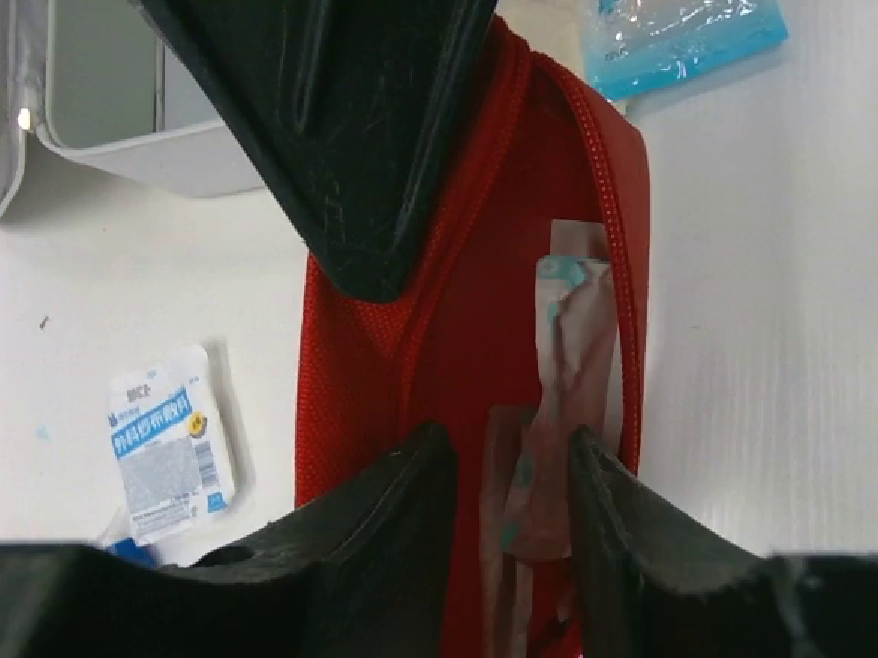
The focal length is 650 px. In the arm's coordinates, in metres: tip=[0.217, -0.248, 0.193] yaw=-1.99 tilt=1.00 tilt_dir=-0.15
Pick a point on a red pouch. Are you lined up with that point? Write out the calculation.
Red pouch: at (424, 358)
Where the gripper would land if lowered vertically: (513, 430)
Error right in the picture ≈ -0.012 m
Error up in the picture ≈ 0.017 m
Picture right, in the arm's axes = (cos(yaw), sin(yaw)) = (cos(-1.99), sin(-1.99)) = (-0.407, -0.913)
Picture up, in the arm's axes = (-sin(yaw), cos(yaw)) = (0.913, -0.407)
Move = error right * picture right + error up * picture up = -0.012 * (-0.407, -0.913) + 0.017 * (0.913, -0.407) = (0.020, 0.004) m
Goal = tip + move = (0.217, -0.248) + (0.020, 0.004) = (0.237, -0.244) m
Distance to move = sqrt(0.020^2 + 0.004^2) = 0.02040 m
Lined up (within 0.02 m)? 0.02040 >= 0.02, so no
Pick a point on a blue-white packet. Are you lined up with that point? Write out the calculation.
Blue-white packet: at (658, 36)
Where the gripper would land if lowered vertically: (513, 430)
Error right in the picture ≈ 0.000 m
Error up in the picture ≈ 0.184 m
Picture right, in the arm's axes = (cos(yaw), sin(yaw)) = (cos(-1.99), sin(-1.99)) = (-0.407, -0.913)
Picture up, in the arm's axes = (-sin(yaw), cos(yaw)) = (0.913, -0.407)
Move = error right * picture right + error up * picture up = 0.000 * (-0.407, -0.913) + 0.184 * (0.913, -0.407) = (0.168, -0.075) m
Goal = tip + move = (0.217, -0.248) + (0.168, -0.075) = (0.385, -0.323) m
Distance to move = sqrt(0.168^2 + (-0.075)^2) = 0.184 m
Lined up (within 0.02 m)? 0.184 >= 0.02, so no
